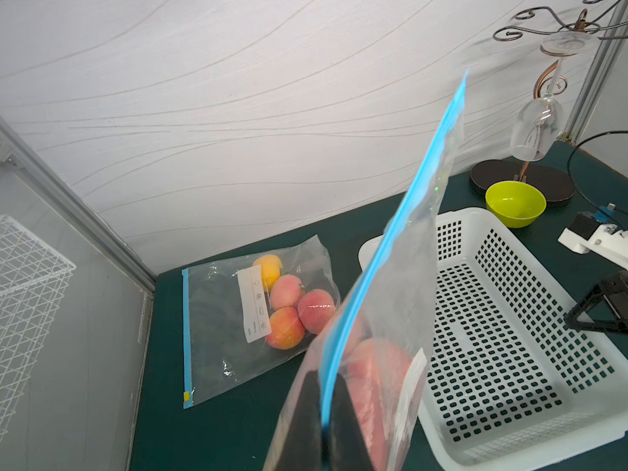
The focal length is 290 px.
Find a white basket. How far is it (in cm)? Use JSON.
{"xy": [500, 464], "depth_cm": 31.2}
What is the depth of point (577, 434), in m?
0.32
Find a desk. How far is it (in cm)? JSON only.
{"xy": [210, 448], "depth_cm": 46.0}
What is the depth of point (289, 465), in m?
0.06
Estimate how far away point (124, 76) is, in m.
0.45
